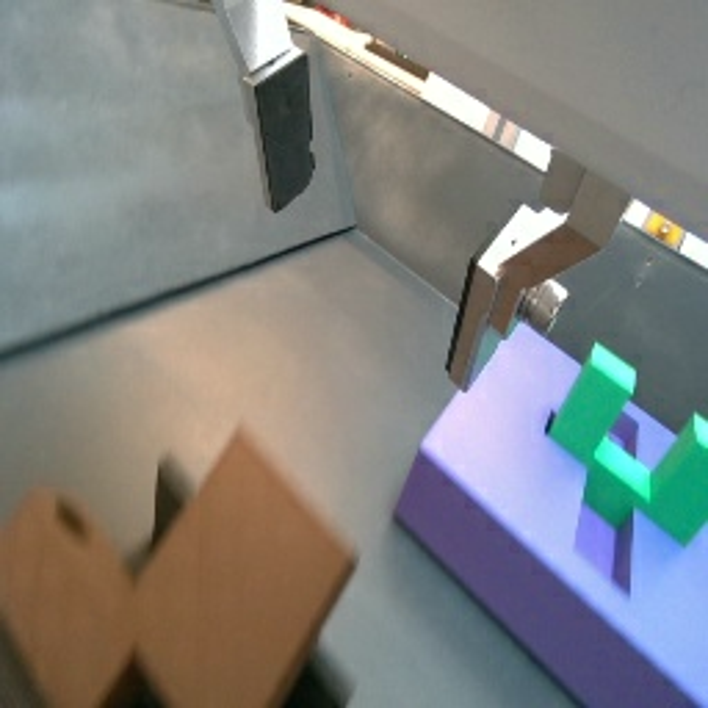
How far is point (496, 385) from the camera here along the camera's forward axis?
346mm

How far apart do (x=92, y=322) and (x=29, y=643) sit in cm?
20.5

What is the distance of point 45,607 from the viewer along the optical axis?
6.44 inches

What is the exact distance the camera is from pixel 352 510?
29.3 centimetres

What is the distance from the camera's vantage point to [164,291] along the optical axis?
0.365m

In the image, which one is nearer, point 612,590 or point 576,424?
point 612,590

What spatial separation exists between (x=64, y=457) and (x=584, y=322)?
0.497 metres

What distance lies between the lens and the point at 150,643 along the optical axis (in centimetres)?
15.5

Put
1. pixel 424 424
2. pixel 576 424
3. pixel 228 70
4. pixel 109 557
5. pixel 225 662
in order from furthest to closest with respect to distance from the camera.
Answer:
pixel 228 70 → pixel 424 424 → pixel 576 424 → pixel 109 557 → pixel 225 662

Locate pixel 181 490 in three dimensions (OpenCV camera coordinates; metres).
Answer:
(-0.078, 0.049, 0.204)

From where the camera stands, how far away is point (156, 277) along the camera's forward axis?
0.360 meters

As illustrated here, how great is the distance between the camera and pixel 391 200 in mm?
576

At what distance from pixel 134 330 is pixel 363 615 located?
234mm

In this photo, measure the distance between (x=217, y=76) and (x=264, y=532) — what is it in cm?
40.5

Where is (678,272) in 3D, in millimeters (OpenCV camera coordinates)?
(343, -63, 440)

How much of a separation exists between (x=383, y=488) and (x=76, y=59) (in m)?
0.347

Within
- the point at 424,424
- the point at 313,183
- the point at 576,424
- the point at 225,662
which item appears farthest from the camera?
the point at 313,183

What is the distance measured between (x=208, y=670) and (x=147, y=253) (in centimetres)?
28.0

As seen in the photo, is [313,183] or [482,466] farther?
[313,183]

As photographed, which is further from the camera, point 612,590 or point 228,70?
point 228,70

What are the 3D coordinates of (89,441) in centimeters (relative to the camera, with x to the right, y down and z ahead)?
(-15.7, 4.0, 26.2)

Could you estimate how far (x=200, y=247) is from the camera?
0.398 metres

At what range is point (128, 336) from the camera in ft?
1.082
